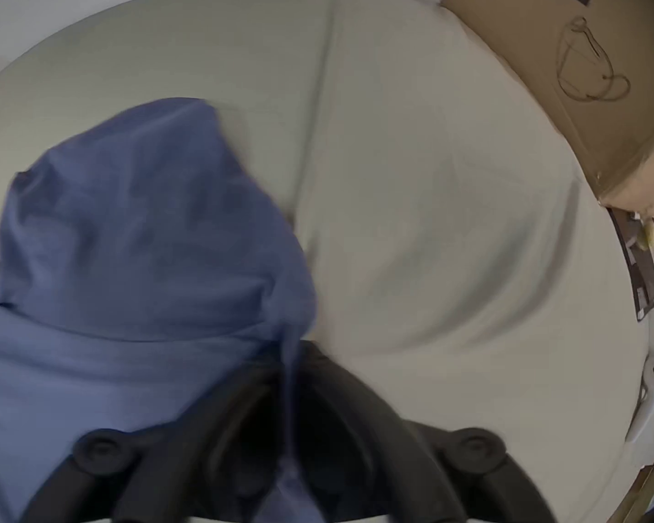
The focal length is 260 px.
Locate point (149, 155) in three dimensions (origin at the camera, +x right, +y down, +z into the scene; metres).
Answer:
(-0.106, -0.063, 0.123)

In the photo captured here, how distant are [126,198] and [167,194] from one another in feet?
0.092

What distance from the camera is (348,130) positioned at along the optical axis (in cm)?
15.5

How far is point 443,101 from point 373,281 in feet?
0.590

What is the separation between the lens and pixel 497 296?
13.5cm

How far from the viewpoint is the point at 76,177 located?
10.9 centimetres

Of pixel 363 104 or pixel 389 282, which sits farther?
pixel 363 104

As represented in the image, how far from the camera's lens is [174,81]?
0.152m

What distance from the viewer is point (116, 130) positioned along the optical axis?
0.120m

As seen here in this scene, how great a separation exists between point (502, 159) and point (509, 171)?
12mm

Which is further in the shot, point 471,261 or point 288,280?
point 471,261

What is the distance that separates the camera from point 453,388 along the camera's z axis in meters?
0.115

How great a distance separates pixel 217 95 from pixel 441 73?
0.223m

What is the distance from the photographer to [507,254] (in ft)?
0.478

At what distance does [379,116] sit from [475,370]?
0.171 metres

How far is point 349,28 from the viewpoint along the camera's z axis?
0.718 ft

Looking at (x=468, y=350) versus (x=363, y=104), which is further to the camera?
(x=363, y=104)

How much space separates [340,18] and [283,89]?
0.197 meters

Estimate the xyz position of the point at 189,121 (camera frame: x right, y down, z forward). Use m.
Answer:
(-0.084, -0.088, 0.131)

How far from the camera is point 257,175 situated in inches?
5.25

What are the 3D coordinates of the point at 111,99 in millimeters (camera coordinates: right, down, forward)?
(-181, -138, 139)
